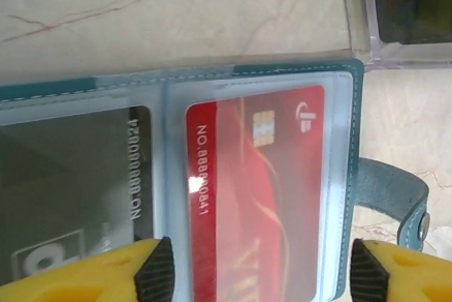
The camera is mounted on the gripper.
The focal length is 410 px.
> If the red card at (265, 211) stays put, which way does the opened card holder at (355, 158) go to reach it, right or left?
left
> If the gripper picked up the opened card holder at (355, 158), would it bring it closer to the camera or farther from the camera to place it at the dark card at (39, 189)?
closer
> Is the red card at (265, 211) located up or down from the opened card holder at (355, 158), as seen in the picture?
down
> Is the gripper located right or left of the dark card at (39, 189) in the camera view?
right
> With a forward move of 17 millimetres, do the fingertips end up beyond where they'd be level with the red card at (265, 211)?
no
